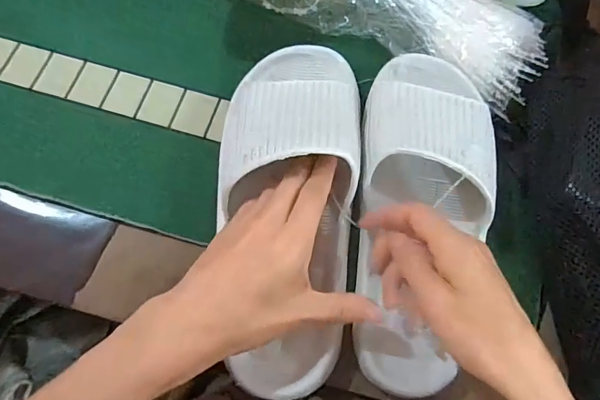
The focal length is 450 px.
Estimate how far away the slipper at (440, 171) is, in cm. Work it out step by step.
Opposite edges: (434, 56), (418, 398)
True span across the view ≈ 25.3 cm
Apparent span = √((434 − 418)² + (398 − 56)²) = 342 px
Distance = focal length × true span / apparent span = 450 × 25.3 / 342 = 33.3 cm
